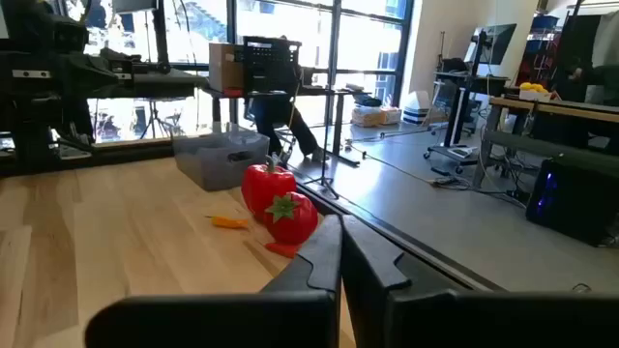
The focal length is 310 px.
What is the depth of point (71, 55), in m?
0.463
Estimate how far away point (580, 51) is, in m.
2.483
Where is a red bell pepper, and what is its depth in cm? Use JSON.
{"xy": [269, 182], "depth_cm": 45.0}
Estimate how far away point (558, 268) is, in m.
1.839
